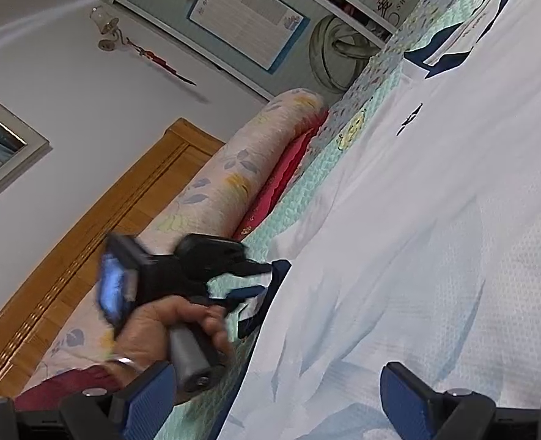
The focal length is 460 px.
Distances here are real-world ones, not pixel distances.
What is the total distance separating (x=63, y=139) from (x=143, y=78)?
2.226 feet

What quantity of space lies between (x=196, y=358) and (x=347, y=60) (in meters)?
2.348

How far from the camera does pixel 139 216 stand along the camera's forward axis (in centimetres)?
163.3

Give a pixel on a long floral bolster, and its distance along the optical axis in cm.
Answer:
(232, 167), 133.5 cm

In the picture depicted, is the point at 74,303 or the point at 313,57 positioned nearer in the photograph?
the point at 74,303

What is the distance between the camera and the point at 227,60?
2.666 metres

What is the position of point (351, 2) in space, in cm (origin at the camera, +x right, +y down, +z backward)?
(41.6, -115.5, -218.7)

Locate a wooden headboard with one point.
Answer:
(85, 253)

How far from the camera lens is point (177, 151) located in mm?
1897

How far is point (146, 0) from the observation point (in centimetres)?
258.0

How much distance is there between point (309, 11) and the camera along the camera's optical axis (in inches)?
90.46

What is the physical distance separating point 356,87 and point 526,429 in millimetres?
1401

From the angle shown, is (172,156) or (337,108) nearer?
(337,108)

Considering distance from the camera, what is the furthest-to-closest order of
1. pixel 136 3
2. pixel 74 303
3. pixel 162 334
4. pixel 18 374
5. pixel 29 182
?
pixel 136 3 > pixel 29 182 > pixel 74 303 > pixel 18 374 > pixel 162 334

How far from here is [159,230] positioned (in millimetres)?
1154

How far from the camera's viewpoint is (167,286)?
0.397m

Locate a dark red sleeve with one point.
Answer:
[61, 394]

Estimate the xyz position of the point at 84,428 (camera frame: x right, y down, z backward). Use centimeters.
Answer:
(-3.6, 3.9, -7.6)

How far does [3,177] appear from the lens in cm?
162.0

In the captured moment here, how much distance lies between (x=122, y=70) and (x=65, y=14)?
63.3 cm
